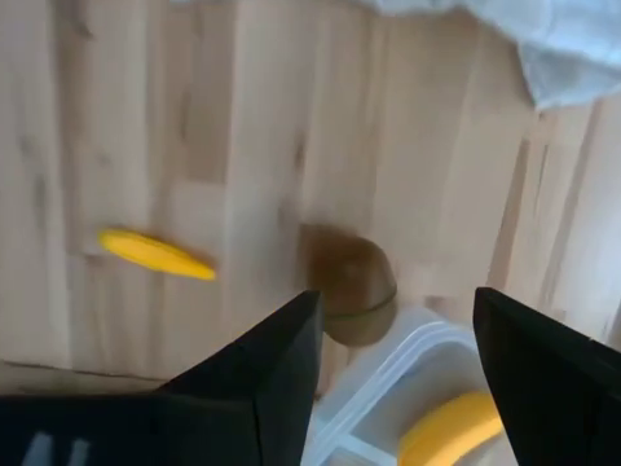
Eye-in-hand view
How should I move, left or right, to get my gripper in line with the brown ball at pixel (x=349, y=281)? left
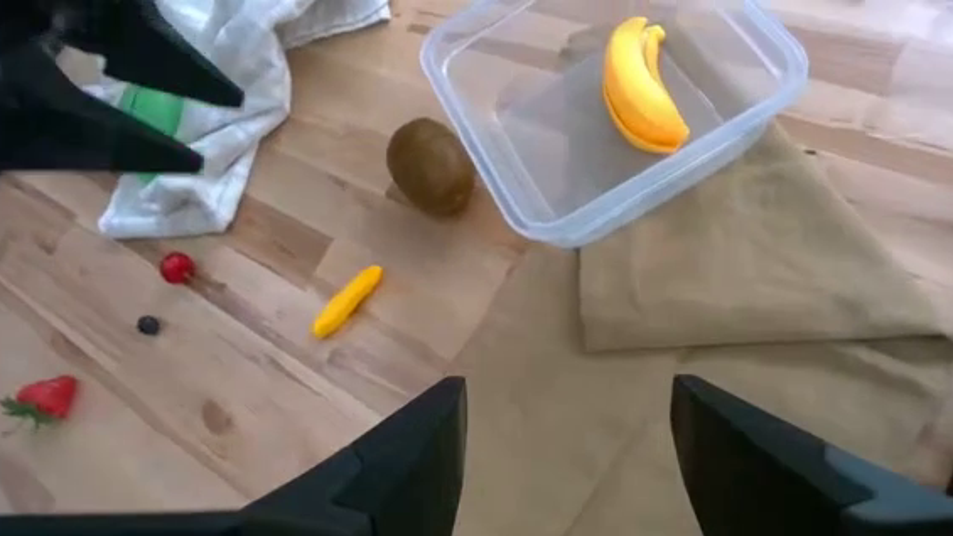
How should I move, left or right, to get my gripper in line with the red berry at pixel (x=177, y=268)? left
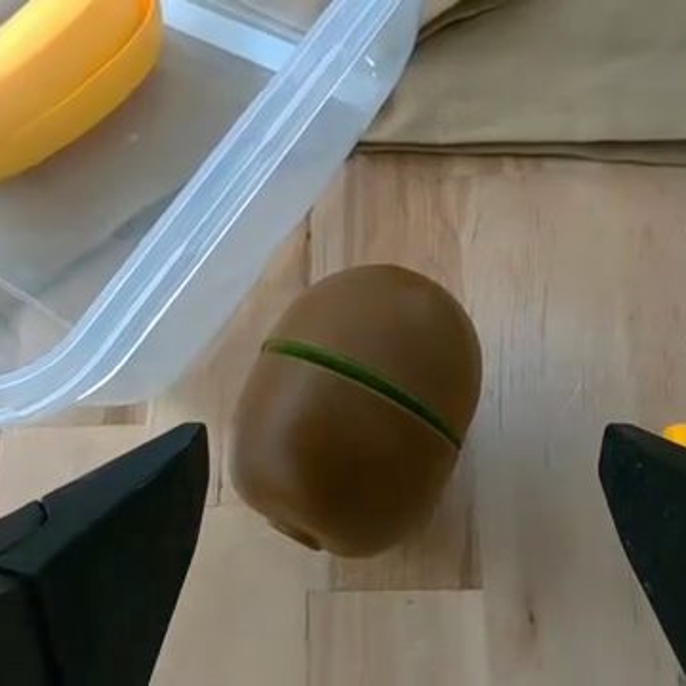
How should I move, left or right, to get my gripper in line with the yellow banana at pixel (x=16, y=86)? left
